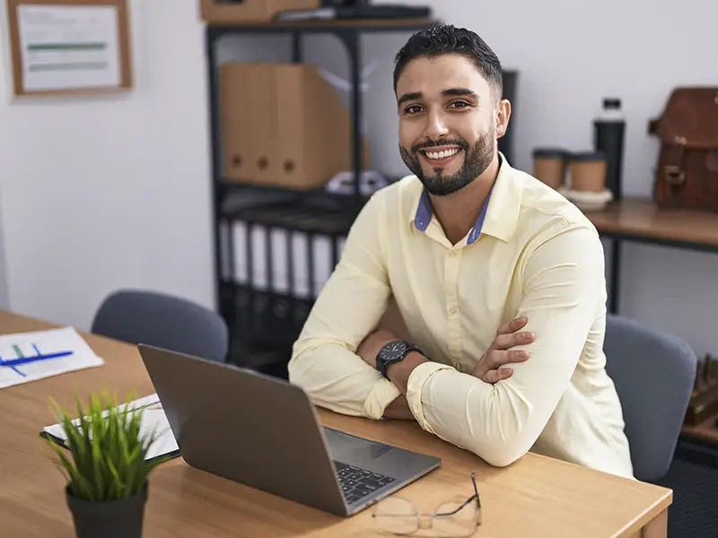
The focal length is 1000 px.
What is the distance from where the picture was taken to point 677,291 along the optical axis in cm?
304

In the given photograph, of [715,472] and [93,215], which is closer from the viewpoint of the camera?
[715,472]

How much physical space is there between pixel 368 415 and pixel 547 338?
1.13ft

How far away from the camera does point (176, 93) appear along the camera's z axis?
383cm

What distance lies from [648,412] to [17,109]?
241 cm

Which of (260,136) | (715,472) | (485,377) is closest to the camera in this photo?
(485,377)

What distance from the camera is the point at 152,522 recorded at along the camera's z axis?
1.34 meters

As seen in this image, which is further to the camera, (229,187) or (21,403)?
(229,187)

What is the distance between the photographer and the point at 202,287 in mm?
4008

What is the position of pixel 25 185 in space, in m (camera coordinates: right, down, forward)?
(-1.14, -0.29, 3.43)

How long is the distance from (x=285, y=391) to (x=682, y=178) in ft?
6.37

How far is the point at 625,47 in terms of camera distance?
3.01m

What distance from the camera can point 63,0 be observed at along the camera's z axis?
3455 mm

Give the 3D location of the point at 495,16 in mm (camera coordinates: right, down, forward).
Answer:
(448, -827, 3275)

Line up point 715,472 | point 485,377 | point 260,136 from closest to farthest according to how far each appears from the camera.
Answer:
point 485,377
point 715,472
point 260,136

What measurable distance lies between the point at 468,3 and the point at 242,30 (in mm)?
812

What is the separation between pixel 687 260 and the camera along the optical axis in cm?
299

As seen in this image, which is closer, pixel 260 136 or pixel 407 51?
pixel 407 51

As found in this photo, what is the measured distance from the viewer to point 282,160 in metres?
3.54

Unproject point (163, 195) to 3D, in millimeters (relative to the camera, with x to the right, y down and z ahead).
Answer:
(-761, -289, 3900)

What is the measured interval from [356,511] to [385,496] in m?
0.06

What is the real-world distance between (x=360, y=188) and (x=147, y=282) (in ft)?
3.43

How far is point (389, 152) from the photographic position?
3674 millimetres
